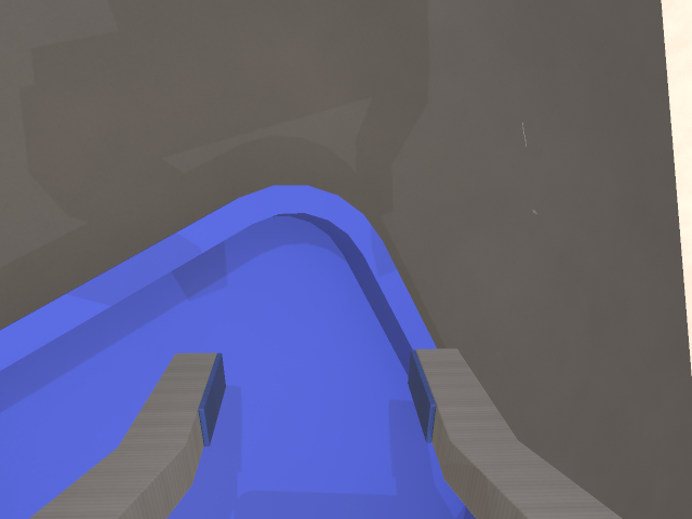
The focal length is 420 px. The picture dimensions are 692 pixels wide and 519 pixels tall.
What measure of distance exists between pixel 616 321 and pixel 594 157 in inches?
2.90

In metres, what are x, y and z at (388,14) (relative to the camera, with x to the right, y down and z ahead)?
(0.014, -0.082, 0.143)

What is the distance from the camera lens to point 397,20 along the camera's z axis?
0.472ft

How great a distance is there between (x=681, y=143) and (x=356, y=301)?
1.609ft

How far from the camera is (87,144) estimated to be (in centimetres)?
10.6

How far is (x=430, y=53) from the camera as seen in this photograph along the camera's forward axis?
15.0cm

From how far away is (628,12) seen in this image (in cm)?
19.3

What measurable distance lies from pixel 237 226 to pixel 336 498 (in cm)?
9.6

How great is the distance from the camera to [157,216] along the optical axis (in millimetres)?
114

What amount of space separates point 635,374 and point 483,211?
11.6 cm

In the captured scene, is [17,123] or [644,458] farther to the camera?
[644,458]

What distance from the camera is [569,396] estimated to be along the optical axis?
7.36 inches

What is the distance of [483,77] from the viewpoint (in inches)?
6.32

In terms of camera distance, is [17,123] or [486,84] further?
[486,84]

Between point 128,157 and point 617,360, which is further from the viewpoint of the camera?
point 617,360

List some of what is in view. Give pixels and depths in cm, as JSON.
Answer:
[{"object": "tray", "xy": [244, 300], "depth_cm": 12.2}]

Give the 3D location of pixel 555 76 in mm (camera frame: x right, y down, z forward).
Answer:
(83, -74, 176)

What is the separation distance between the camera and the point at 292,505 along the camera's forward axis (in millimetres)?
131
